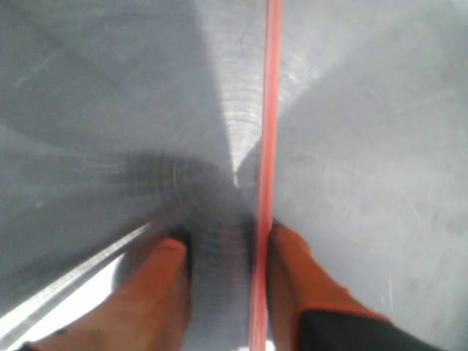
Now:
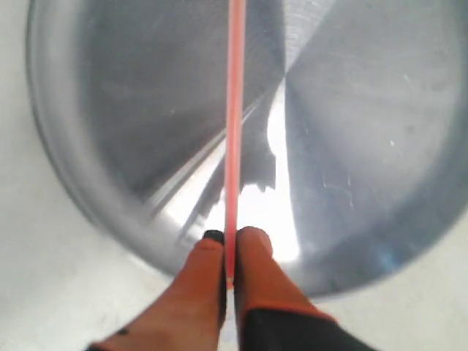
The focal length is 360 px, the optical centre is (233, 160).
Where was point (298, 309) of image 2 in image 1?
on the gripper
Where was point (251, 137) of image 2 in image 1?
hidden
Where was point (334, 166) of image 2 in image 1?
hidden
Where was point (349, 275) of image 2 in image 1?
out of view
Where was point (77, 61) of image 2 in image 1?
out of view
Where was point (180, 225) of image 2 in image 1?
out of view
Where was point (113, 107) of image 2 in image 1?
out of view
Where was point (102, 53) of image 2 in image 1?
out of view
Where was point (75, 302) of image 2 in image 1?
out of view
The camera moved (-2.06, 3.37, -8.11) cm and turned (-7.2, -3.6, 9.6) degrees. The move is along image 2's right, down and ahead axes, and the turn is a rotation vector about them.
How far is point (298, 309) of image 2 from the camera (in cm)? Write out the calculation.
Same point in image 1: it moves with the camera, so can't triangulate
Depth ~ 7.3 cm
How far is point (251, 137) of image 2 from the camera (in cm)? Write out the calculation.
Same point in image 1: hidden, so can't triangulate
Depth ~ 20.8 cm
